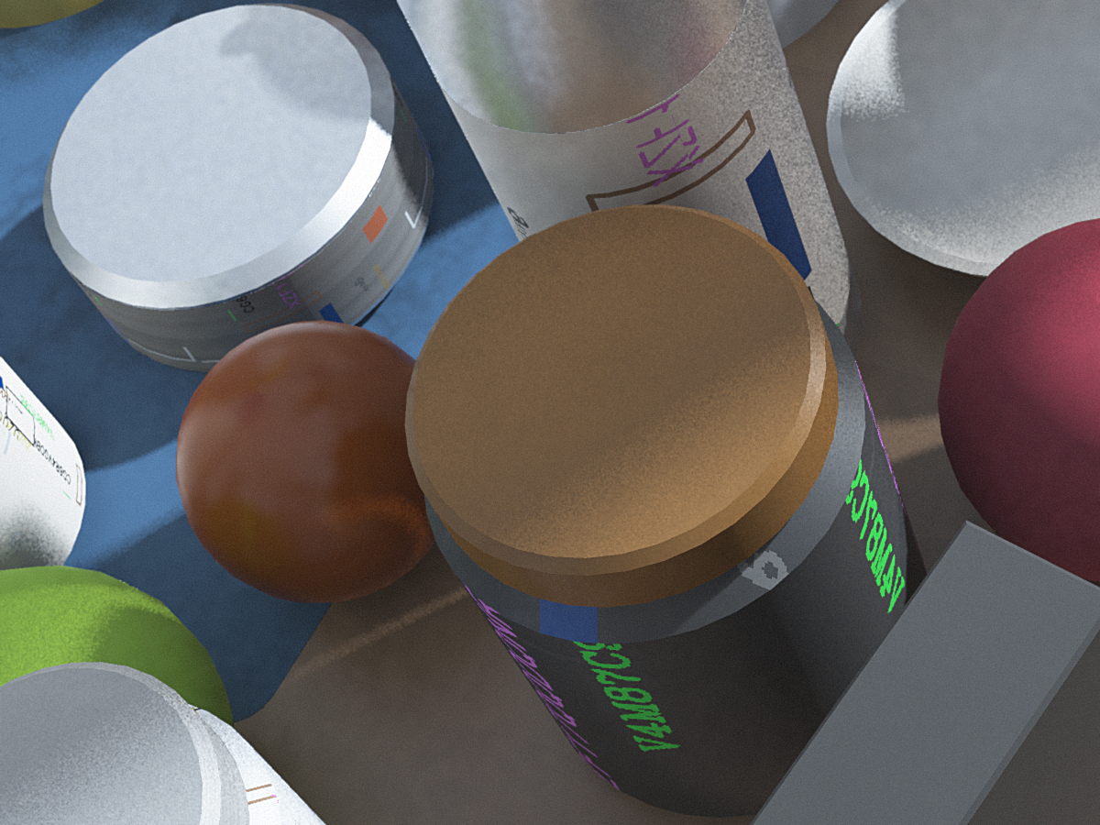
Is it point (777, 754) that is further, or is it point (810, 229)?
point (810, 229)

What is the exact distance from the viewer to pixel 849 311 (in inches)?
19.26

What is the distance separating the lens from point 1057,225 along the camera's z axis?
0.495 meters

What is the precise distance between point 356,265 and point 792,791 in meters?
0.209

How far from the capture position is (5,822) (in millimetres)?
355

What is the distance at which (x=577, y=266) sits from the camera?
0.403m

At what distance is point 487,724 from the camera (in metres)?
0.476

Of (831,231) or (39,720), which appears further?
(831,231)

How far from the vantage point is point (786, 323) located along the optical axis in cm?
38.4

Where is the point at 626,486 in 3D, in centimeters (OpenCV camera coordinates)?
(1.2, 1.2, 37.7)

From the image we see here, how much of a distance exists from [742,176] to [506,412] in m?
0.071

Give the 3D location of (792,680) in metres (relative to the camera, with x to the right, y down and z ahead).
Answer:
(0.041, 0.046, 0.407)

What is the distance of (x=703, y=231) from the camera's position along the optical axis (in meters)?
0.399

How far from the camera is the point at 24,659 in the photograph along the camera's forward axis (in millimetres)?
434

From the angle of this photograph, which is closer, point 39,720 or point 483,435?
point 39,720

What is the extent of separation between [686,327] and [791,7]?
170mm

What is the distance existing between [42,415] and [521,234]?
13.0 cm
